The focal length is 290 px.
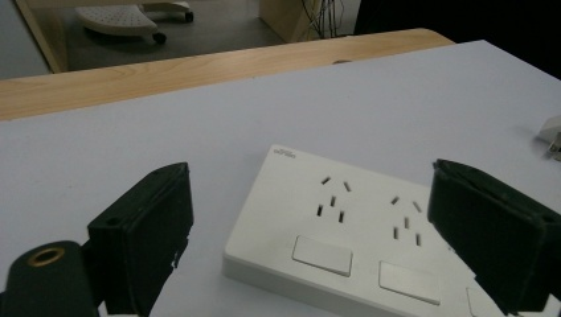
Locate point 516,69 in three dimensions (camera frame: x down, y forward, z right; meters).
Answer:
(-0.123, 0.391, 0.323)

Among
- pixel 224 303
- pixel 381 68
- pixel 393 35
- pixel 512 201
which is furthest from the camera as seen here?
pixel 393 35

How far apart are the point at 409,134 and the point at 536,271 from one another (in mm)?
217

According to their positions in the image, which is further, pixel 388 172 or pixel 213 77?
pixel 213 77

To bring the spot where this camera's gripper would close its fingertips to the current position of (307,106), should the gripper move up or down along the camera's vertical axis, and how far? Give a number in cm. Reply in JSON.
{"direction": "up", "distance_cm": 5.8}

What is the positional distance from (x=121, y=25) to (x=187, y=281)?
5.396 ft

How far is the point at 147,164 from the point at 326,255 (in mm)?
140

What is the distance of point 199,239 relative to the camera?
171 mm

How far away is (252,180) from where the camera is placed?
20.6 cm

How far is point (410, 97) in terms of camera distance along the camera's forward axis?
30.8cm

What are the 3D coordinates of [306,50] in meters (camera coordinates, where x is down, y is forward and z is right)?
(-0.150, 0.397, 0.035)

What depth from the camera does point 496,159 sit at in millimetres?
255

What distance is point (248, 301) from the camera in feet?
0.49

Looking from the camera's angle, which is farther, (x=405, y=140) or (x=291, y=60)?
(x=291, y=60)

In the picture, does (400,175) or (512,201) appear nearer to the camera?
(512,201)

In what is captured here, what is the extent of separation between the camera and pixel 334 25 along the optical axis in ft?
5.30

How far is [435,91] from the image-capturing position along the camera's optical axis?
1.060 feet

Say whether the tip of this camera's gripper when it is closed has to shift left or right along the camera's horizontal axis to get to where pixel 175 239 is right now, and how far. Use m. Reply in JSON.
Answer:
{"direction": "left", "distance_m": 0.039}

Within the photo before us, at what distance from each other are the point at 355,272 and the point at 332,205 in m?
0.04

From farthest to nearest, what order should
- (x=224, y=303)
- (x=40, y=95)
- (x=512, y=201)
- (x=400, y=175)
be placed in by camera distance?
(x=40, y=95)
(x=400, y=175)
(x=224, y=303)
(x=512, y=201)

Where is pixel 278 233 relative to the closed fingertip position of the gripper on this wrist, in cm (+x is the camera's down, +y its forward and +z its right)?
(3.2, 3.9, -1.1)

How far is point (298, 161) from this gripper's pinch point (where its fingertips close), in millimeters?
75

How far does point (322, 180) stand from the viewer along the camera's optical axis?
181 millimetres

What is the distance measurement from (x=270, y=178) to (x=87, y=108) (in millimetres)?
173

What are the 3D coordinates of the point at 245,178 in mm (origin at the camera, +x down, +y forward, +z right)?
(14, 206, -25)

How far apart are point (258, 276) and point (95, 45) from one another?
1757 millimetres

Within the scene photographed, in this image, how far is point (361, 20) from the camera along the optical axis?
52.97 inches
